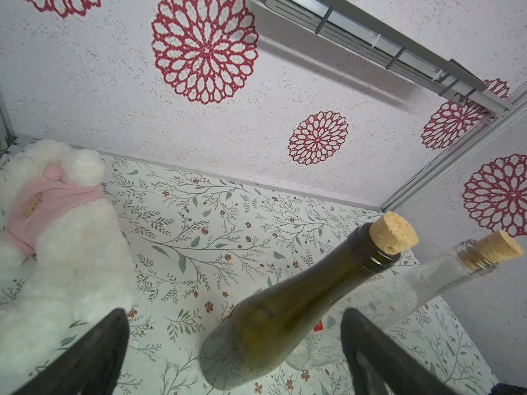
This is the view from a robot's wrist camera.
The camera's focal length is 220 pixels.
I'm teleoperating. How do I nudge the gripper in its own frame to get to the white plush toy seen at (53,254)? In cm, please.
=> 23.9 centimetres to the left, 11.2 centimetres down, 16.4 centimetres forward
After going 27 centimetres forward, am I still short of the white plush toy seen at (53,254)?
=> no
